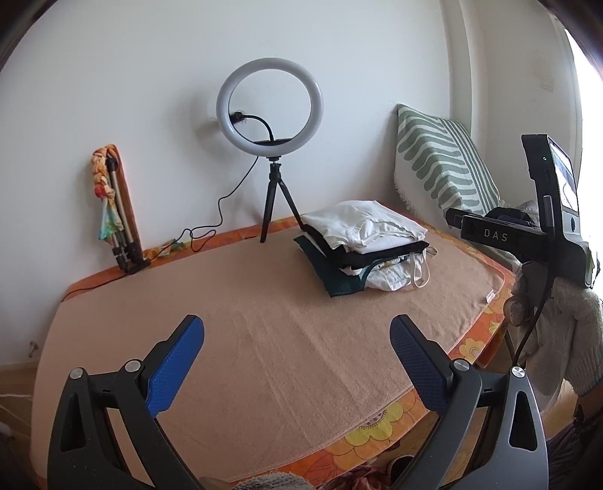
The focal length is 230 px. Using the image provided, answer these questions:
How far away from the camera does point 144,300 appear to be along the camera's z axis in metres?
0.412

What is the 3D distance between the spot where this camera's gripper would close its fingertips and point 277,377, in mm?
208

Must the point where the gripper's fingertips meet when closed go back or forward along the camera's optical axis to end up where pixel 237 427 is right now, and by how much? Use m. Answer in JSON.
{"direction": "forward", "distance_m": 0.085}

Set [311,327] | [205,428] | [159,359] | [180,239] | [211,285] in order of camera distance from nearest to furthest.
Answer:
[159,359] → [205,428] → [311,327] → [211,285] → [180,239]

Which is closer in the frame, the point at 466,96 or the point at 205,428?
the point at 205,428

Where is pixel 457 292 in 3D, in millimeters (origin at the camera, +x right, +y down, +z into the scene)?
(345, 91, 406)

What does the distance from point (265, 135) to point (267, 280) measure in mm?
404

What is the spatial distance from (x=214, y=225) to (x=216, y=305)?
327 millimetres

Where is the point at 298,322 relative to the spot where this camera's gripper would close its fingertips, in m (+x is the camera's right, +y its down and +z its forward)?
(0.003, 0.086, 0.240)

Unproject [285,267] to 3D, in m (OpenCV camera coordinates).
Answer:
(-0.024, 0.039, 0.507)

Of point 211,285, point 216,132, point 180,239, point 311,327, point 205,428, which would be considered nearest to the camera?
point 205,428

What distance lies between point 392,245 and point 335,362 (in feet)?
0.850

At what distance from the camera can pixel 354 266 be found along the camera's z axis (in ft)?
1.321

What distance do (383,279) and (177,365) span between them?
0.395m

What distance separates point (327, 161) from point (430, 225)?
43.7 cm

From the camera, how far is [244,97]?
0.511m

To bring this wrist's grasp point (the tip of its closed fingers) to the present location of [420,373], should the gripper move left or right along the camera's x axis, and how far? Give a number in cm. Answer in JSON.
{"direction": "right", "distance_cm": 5.0}

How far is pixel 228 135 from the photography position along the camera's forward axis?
0.488m

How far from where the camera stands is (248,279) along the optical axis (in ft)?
1.559

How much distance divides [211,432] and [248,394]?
0.075m

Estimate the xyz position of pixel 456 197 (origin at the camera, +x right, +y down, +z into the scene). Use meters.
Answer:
(0.549, -0.179, 0.642)

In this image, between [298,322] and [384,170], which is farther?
[384,170]

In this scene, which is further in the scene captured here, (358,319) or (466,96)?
(466,96)

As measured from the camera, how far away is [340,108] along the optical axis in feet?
2.152

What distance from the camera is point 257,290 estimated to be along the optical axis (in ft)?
1.460

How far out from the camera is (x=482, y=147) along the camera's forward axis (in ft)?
3.345

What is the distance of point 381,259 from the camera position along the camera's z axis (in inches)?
17.10
